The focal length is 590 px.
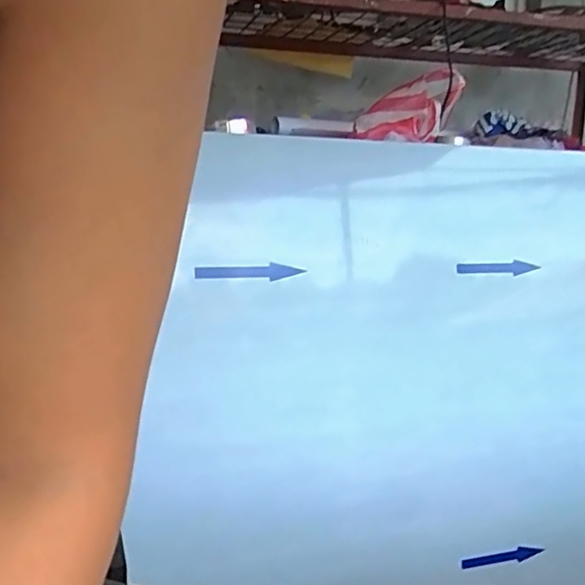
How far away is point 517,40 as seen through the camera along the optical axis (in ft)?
5.030

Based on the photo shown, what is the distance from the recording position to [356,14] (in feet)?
4.307

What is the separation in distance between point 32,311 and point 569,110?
6.286ft

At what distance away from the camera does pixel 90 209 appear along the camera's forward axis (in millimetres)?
202

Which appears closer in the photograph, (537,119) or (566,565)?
(566,565)

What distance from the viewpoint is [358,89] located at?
172.8cm

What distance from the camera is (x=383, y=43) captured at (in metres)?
1.555

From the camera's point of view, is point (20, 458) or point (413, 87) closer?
point (20, 458)

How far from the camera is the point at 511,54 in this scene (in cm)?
164.4

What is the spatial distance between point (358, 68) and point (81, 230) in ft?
5.496

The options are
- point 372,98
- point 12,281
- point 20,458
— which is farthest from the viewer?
point 372,98

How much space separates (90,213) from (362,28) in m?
1.410

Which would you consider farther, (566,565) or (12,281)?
(566,565)

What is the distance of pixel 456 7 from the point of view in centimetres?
136.3

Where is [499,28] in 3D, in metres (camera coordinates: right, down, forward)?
(0.524, -0.669, 1.504)

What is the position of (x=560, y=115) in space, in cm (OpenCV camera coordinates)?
(81.7, -54.1, 180.9)

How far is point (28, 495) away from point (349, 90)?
5.533 feet

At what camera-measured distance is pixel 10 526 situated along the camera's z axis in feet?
0.737

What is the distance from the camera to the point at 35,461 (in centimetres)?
22.5

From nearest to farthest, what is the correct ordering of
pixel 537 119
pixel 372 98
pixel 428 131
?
pixel 428 131 → pixel 372 98 → pixel 537 119

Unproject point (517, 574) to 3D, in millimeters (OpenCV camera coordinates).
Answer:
(686, 859, 1804)

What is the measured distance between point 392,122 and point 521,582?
1.425 m

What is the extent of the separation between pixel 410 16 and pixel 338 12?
0.167 m
